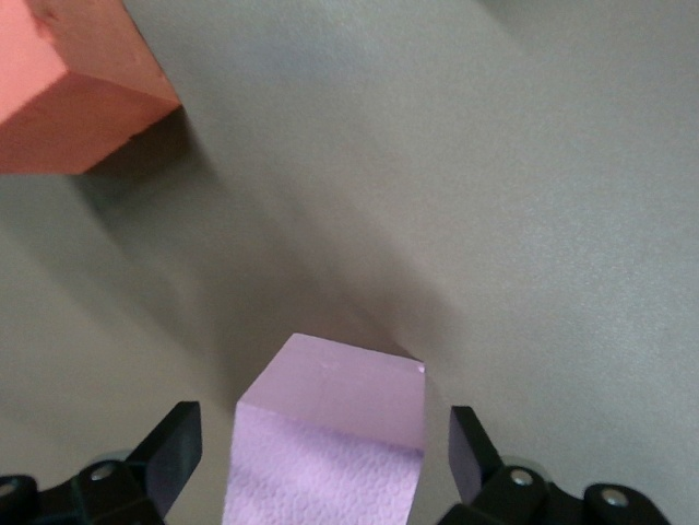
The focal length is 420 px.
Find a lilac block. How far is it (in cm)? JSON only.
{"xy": [329, 431], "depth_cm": 12.5}
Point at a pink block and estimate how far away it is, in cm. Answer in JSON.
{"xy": [83, 84], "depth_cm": 12.7}
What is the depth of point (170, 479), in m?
0.127
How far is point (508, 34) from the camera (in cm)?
15.2
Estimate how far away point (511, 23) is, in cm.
15.1
